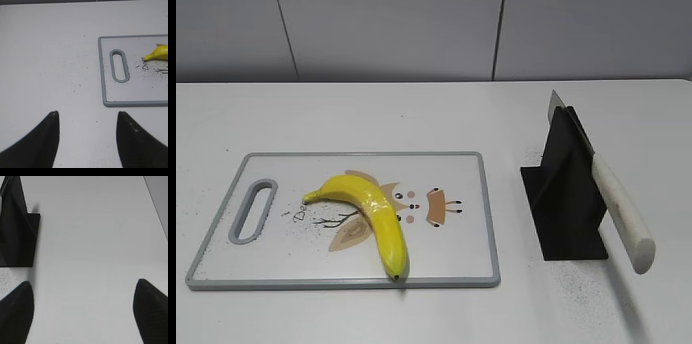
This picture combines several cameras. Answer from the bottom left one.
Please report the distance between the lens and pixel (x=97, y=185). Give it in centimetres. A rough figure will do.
About 57 cm from the camera.

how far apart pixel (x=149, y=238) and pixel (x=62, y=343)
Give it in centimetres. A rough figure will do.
Best guess: 29 cm.

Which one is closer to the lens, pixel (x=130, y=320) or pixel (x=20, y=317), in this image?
Closer: pixel (x=20, y=317)

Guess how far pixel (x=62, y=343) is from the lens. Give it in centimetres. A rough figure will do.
Pixel (x=62, y=343) sits about 32 cm away.

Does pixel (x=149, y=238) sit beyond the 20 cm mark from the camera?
Yes.

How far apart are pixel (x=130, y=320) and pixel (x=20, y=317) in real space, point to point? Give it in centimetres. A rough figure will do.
I get 28 cm.

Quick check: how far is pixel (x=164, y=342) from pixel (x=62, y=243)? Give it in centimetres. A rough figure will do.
Best guess: 37 cm.

